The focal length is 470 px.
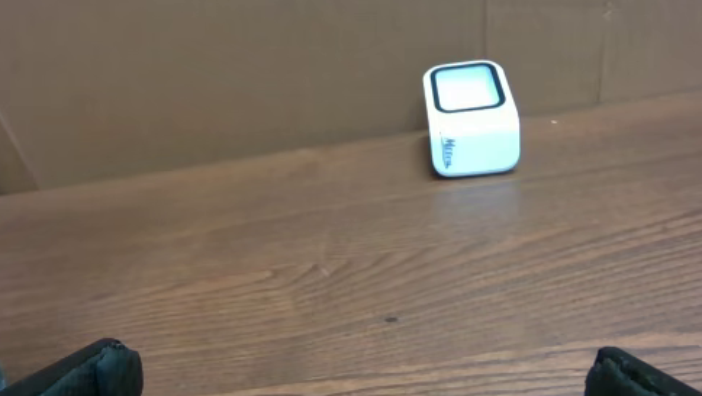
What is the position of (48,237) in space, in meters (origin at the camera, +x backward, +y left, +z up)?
(-0.526, 0.335, -0.044)

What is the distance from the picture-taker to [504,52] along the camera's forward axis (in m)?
0.575

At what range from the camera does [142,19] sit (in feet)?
1.878

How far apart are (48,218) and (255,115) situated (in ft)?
0.918

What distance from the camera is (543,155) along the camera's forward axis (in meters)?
0.507

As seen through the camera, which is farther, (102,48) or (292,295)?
(102,48)

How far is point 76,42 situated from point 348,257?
1.502ft

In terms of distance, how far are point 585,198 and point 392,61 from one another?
0.284m

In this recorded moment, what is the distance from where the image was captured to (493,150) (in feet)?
1.553

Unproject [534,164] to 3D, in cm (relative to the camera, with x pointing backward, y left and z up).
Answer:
(-49.5, -19.5, 3.5)

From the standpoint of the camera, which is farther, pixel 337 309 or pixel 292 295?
pixel 292 295

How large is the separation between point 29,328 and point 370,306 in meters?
0.286

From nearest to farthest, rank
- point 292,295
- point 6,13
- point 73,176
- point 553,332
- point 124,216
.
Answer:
point 553,332, point 292,295, point 124,216, point 6,13, point 73,176

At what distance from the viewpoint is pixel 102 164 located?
0.677 meters

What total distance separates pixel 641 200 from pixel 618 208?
24 mm

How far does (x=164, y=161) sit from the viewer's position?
67.2 centimetres

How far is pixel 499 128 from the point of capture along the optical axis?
464 mm

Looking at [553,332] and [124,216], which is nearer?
[553,332]

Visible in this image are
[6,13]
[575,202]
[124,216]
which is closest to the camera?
[575,202]

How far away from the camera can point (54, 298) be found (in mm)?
425

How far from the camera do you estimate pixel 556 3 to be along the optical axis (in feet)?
1.788

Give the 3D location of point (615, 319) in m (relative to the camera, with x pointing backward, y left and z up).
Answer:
(-0.302, -0.174, -0.080)

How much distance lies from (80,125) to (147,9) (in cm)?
19.6
